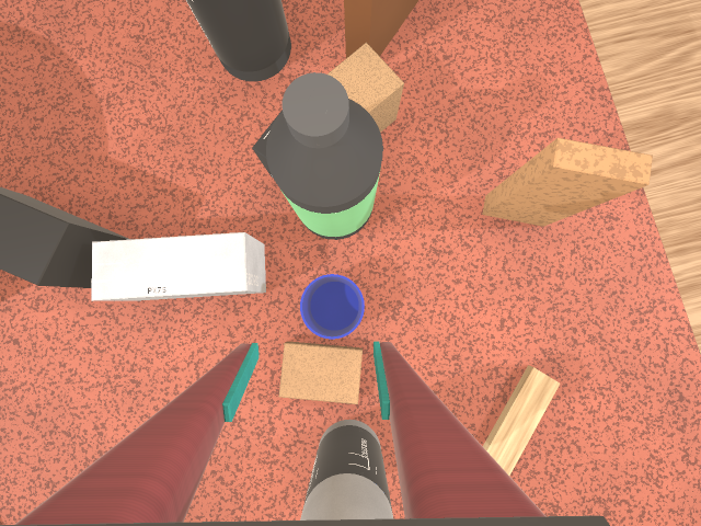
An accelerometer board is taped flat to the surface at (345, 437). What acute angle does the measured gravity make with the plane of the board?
around 0 degrees

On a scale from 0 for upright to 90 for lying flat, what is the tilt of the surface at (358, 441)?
around 0 degrees

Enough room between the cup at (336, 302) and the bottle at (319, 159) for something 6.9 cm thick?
no

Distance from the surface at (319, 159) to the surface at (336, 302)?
around 15.5 cm

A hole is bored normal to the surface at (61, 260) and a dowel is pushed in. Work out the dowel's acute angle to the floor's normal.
around 90 degrees

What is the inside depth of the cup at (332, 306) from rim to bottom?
around 3.4 cm

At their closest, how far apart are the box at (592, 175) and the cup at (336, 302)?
around 12.7 cm

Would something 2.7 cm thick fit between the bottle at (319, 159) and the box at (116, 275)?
yes

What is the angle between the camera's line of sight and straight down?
around 6 degrees

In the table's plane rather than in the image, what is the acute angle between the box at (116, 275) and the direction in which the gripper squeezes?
around 3 degrees

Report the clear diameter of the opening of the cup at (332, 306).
around 4.5 cm

